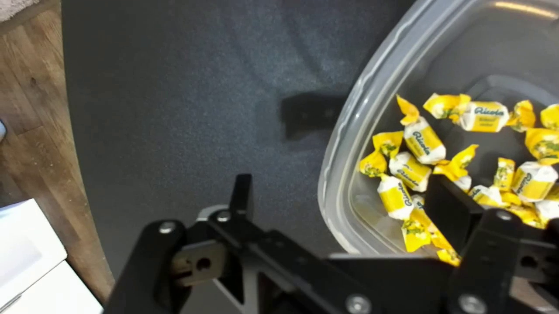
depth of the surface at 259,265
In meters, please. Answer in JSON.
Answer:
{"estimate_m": 0.089}
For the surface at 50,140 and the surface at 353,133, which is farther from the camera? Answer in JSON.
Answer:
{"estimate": "surface at 50,140"}
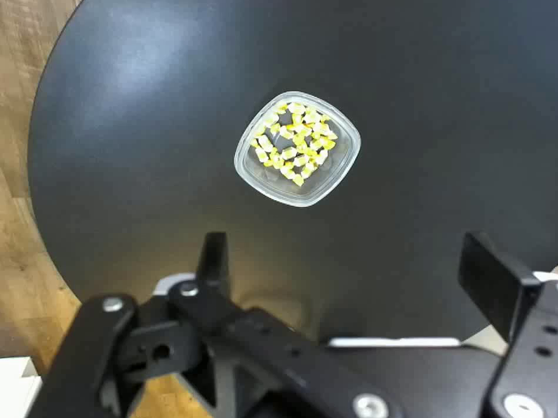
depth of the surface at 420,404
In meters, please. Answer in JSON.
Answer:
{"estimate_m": 0.081}
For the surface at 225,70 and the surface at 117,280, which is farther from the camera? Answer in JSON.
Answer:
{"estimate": "surface at 117,280"}
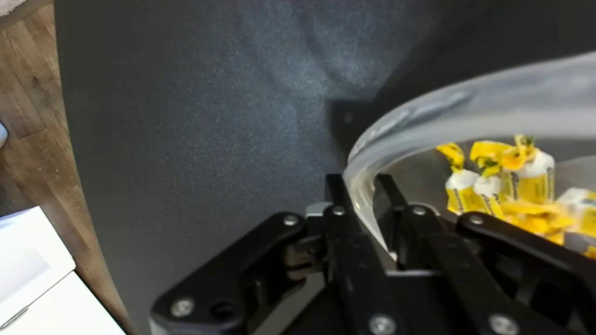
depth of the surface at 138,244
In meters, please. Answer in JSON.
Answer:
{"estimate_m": 0.266}
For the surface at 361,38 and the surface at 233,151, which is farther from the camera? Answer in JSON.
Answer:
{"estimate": "surface at 233,151"}
